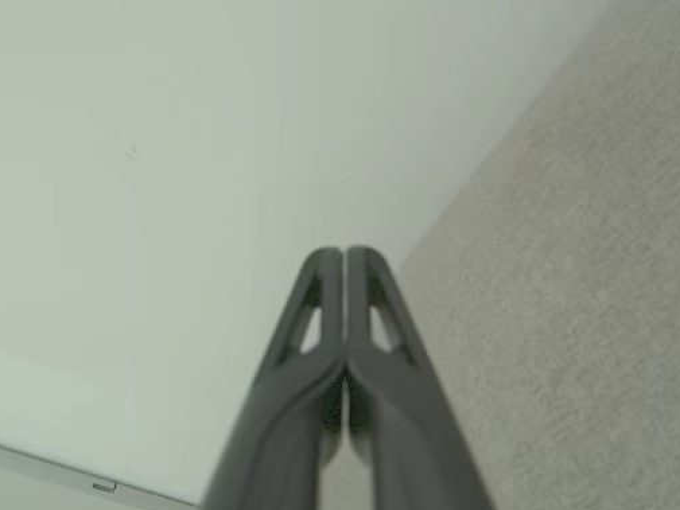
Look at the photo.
farther from lens, the surface at (x=384, y=175) or the surface at (x=593, y=370): surface at (x=384, y=175)
the surface at (x=342, y=203) depth value (mm): 736
the surface at (x=558, y=24) distance from lens (mm): 598
the surface at (x=614, y=154) depth (from camera) (mm): 304
